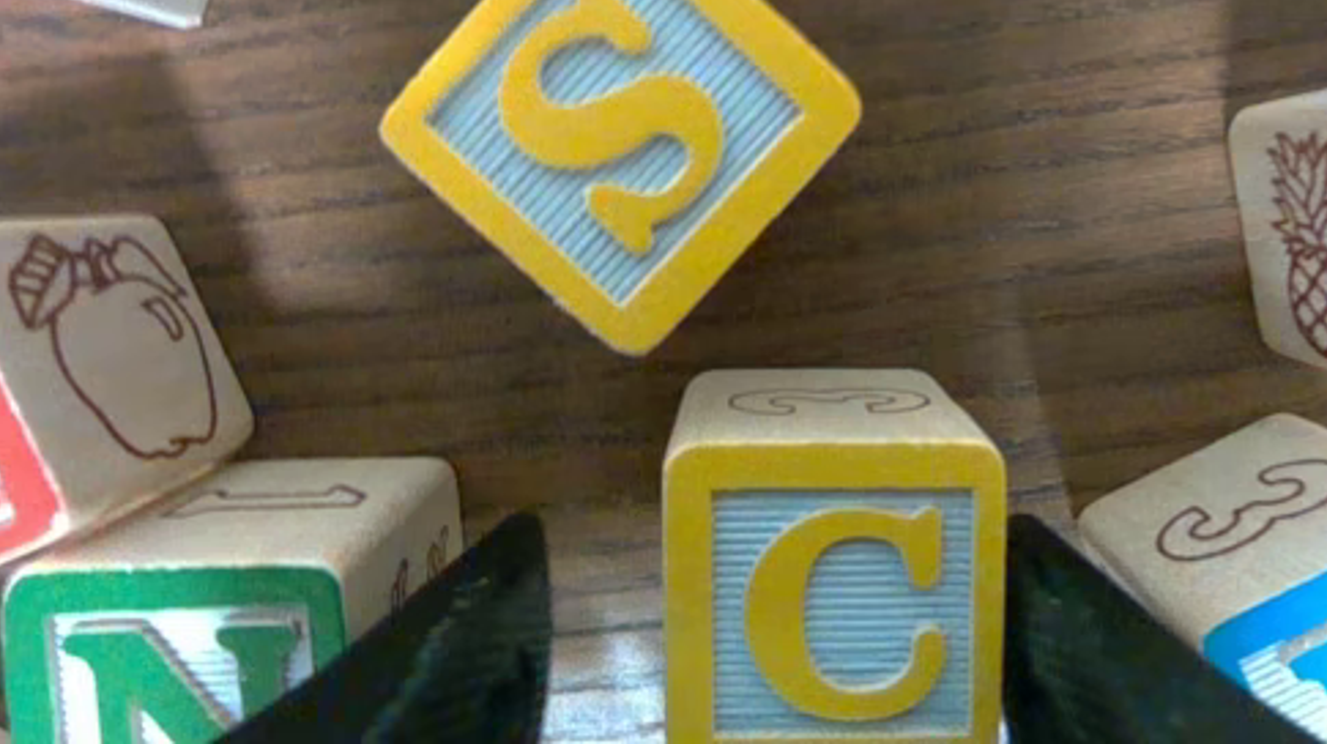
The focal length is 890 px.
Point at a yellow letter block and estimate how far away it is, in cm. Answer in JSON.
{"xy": [830, 466], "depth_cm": 7.5}
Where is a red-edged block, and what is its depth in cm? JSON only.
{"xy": [64, 403], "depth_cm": 7.9}
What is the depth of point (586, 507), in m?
0.106
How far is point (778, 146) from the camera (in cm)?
7.4
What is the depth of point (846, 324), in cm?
10.5
